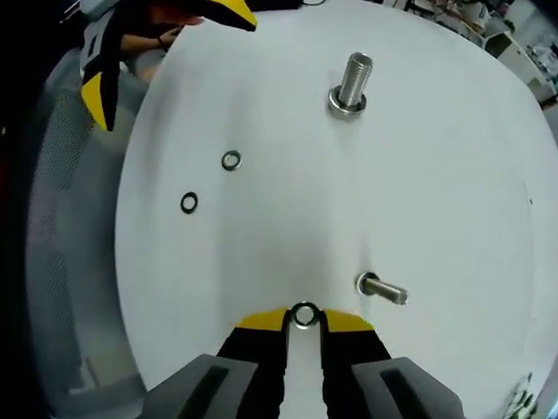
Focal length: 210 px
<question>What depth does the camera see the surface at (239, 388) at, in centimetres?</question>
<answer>4.0</answer>
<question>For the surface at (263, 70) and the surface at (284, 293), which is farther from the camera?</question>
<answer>surface at (263, 70)</answer>
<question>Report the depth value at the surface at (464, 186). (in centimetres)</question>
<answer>15.2</answer>
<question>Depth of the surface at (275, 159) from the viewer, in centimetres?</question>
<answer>17.0</answer>
